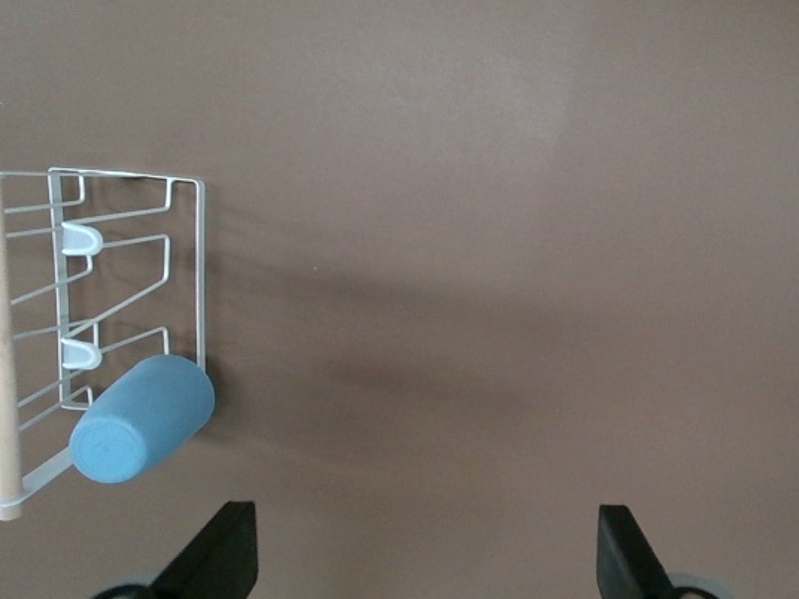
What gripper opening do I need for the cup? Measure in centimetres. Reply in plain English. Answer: The cup is approximately 7.2 cm in width.
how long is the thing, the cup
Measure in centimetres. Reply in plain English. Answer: The longest visible dimension of the cup is 12.6 cm.
